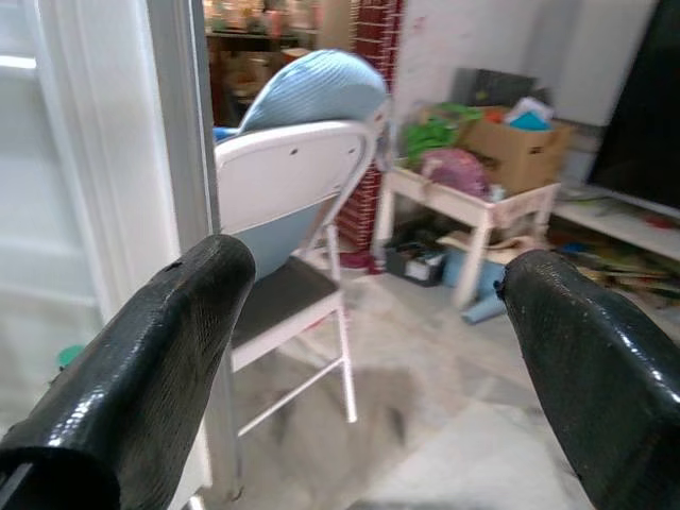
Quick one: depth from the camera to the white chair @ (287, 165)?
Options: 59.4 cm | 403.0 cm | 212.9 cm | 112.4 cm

59.4 cm

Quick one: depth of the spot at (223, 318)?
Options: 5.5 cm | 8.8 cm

8.8 cm

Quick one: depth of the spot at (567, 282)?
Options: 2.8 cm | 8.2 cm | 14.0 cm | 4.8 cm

8.2 cm

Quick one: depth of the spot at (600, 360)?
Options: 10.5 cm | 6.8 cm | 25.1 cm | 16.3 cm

6.8 cm

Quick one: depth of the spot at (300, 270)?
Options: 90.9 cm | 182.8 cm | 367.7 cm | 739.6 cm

90.9 cm

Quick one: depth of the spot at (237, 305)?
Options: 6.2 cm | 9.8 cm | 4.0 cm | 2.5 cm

9.8 cm

